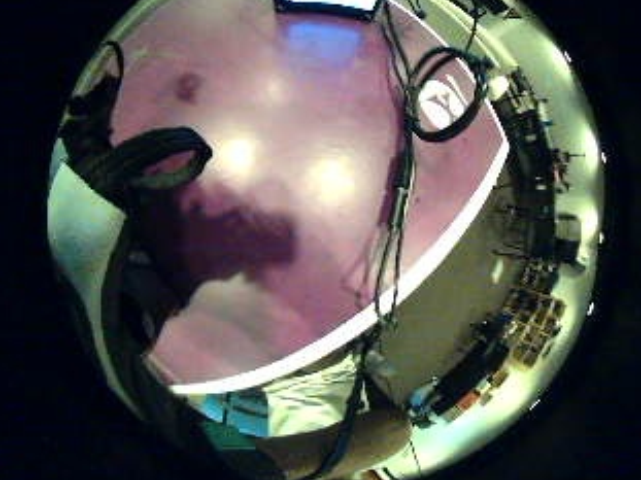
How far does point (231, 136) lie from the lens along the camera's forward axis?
0.117m

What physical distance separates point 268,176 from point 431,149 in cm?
20.0

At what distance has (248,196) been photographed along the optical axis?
0.129 m

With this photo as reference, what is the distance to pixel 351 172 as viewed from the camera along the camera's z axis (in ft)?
0.470

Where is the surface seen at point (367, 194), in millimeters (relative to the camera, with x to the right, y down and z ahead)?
(47, -44, 149)

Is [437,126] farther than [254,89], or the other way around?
[437,126]

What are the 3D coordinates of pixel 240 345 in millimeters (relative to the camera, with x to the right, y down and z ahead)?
(-87, 118, 147)

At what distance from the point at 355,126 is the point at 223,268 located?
0.192 meters

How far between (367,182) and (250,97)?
151 millimetres

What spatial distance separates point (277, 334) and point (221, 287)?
7.4cm

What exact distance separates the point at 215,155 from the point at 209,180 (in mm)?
25

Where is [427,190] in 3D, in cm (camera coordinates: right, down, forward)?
(12.9, -5.6, 16.1)

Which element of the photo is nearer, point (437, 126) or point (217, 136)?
point (217, 136)

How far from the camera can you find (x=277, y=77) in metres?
0.112

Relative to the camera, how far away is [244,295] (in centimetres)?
13.7

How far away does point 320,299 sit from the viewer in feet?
0.509

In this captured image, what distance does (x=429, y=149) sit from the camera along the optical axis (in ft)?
0.505

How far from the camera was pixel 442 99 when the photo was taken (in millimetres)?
153

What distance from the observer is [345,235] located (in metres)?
0.151

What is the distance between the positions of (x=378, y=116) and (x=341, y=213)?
12.3 cm
